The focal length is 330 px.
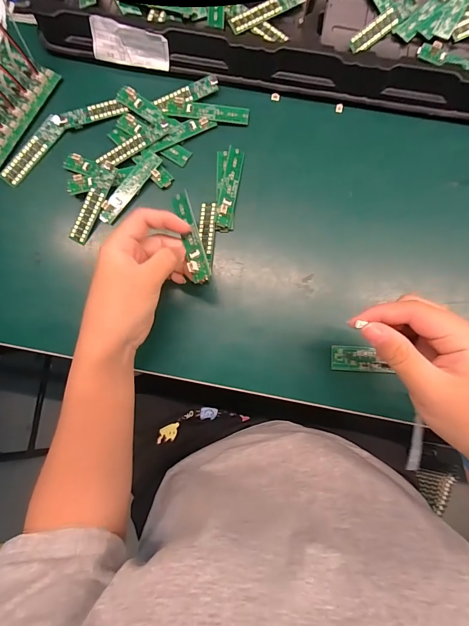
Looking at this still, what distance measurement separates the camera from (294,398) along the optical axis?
0.31 meters

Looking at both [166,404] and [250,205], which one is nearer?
[250,205]

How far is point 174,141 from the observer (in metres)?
0.34

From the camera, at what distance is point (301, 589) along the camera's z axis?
0.20 m

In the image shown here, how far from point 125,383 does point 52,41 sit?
366 mm

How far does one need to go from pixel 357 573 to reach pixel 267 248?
10.44 inches

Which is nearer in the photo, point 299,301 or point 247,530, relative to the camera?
point 247,530

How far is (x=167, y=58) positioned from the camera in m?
0.33

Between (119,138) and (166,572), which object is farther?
(119,138)

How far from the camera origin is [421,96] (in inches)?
12.67

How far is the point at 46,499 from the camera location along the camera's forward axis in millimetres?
266

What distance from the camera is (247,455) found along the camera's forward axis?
347mm

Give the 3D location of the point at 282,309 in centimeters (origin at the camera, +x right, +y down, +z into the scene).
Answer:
(4.7, -0.3, 31.9)

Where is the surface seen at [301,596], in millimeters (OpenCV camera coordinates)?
(39, 167, 192)

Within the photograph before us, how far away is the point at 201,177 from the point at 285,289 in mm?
145

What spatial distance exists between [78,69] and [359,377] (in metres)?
0.43

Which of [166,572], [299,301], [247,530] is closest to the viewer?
[166,572]

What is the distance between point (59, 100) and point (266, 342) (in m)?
0.34

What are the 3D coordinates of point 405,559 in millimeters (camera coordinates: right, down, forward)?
(109, 156, 207)

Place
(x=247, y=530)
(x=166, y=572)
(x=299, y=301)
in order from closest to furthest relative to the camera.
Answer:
(x=166, y=572), (x=247, y=530), (x=299, y=301)

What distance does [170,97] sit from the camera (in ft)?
1.12

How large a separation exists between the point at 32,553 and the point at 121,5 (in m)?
0.52

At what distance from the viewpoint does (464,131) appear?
1.060 ft
